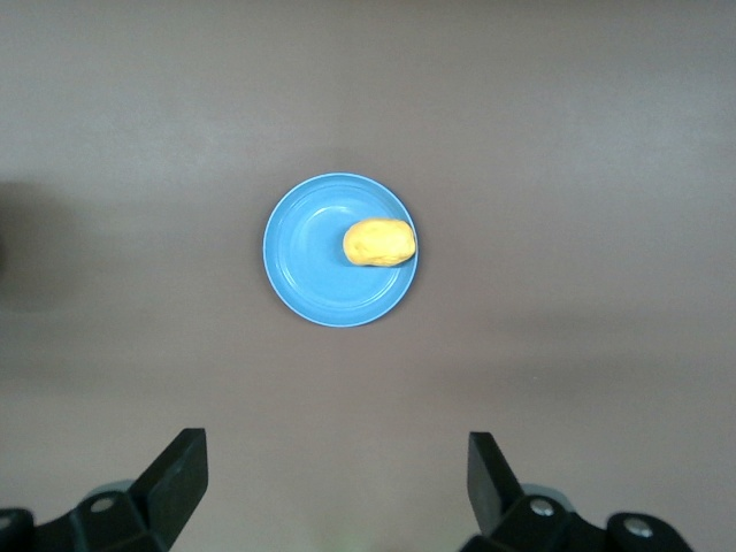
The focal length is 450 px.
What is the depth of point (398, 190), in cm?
58.3
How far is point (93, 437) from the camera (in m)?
0.645
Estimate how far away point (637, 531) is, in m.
0.093
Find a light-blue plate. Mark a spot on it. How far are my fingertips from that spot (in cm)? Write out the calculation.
Where the fingertips would meet: pixel (341, 439), depth ≈ 16.4 cm
Light-blue plate: pixel (338, 293), depth ≈ 59.9 cm
Forward = object depth − fingertip depth = 59.9 − 16.4 = 43.5 cm
Right of the fingertips ≈ -3.2 cm
Down from the fingertips ≈ -3.8 cm
Straight-line distance = √(forward² + right² + down²) = √(43.5² + (-3.2)² + (-3.8)²) = 43.8 cm
